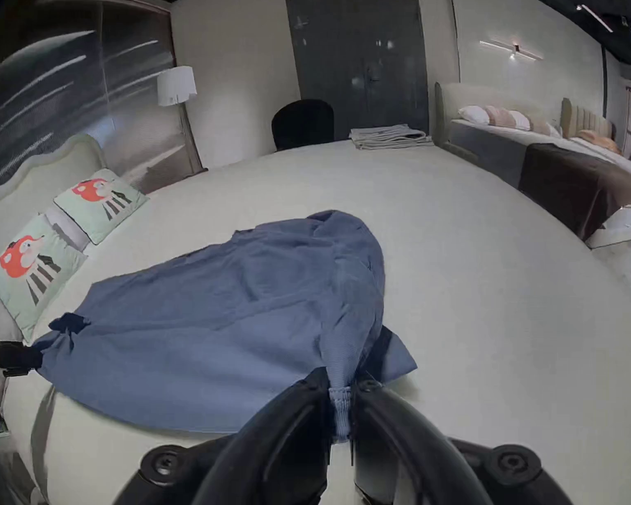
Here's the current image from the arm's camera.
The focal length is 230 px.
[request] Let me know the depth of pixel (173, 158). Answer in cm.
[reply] The depth is 206.7 centimetres.
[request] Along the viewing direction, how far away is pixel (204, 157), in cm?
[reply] Roughly 248.1 centimetres.
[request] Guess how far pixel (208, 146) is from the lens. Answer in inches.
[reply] Maybe 95.4 inches.
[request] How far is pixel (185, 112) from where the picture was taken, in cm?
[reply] 216.6 centimetres.
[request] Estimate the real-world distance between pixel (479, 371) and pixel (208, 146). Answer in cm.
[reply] 299.5 centimetres
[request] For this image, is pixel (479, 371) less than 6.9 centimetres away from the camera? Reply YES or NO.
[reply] NO
